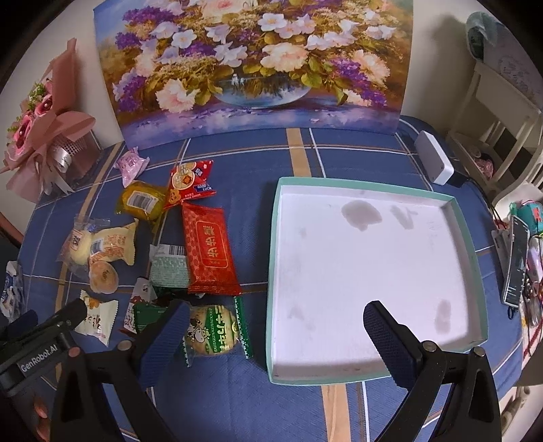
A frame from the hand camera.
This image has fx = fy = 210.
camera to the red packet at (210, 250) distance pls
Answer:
223 millimeters
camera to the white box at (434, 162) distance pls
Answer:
281 millimeters
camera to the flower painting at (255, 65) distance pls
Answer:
260 millimeters
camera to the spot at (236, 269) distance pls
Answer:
237 millimeters
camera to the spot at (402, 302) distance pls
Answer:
207 millimeters
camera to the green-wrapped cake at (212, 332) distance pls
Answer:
175 millimeters
